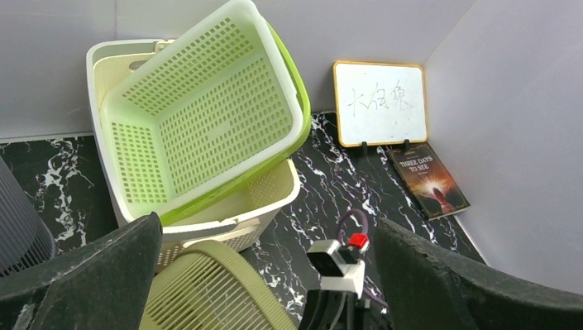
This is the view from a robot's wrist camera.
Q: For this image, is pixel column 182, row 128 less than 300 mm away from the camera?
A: no
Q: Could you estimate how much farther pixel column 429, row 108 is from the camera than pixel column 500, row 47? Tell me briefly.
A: Something like 182 mm.
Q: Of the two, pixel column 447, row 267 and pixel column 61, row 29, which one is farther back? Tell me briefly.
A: Farther: pixel column 61, row 29
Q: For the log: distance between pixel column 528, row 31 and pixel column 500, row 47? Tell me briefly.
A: Close to 59 mm.
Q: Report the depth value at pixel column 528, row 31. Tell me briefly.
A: 791 mm, roughly.
